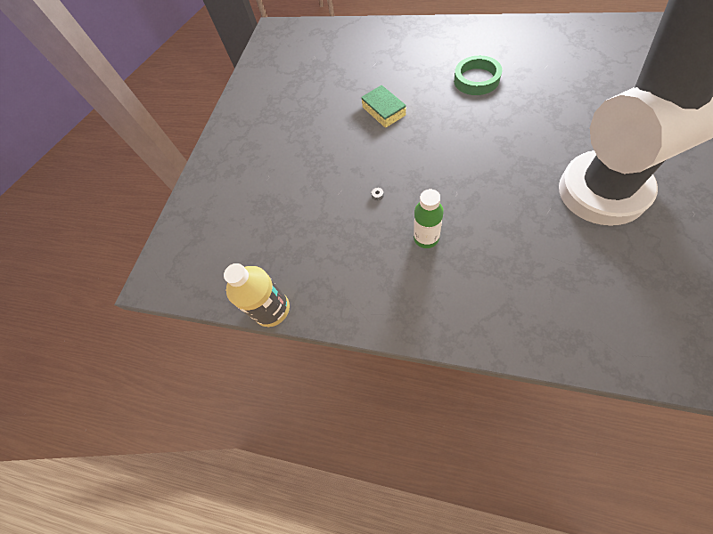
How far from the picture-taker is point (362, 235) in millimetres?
664

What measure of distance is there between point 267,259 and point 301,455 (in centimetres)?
85.4

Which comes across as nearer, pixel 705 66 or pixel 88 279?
pixel 705 66

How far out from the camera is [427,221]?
0.559 meters

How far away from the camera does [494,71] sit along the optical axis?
792mm

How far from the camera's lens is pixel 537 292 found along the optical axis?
0.575 meters

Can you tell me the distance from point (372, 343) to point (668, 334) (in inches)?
17.17

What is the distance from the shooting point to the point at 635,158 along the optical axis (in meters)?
0.484

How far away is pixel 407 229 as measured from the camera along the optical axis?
25.88 inches

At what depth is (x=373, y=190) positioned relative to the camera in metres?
0.692

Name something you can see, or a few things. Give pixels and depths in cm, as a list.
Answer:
- bottle [428, 219]: 55.7 cm
- sponge [383, 106]: 76.4 cm

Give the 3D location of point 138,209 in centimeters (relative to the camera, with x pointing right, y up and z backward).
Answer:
(-109.8, 29.0, -179.6)

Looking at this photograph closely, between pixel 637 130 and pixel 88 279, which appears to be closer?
pixel 637 130

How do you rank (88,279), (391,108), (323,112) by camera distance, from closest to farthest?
(391,108)
(323,112)
(88,279)

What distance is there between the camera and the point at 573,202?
61.2cm

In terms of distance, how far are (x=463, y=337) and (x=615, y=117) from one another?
373 millimetres

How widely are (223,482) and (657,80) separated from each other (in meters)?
0.946

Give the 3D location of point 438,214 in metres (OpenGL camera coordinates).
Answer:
(0.127, 0.081, -0.555)
